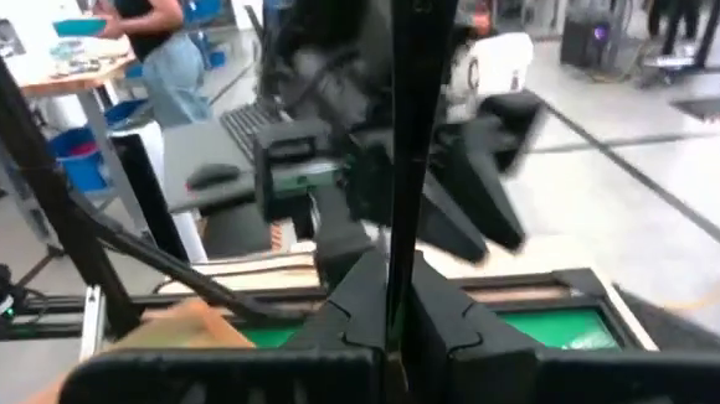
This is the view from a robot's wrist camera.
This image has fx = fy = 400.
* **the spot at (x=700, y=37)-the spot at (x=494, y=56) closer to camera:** the spot at (x=494, y=56)
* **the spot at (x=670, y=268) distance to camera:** 1.88 m
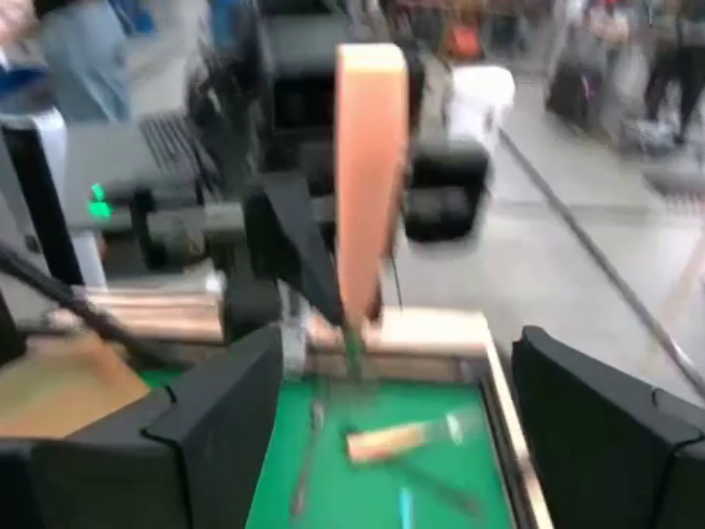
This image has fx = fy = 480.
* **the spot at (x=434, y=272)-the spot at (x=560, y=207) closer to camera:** the spot at (x=434, y=272)
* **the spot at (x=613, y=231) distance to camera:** 3.13 m
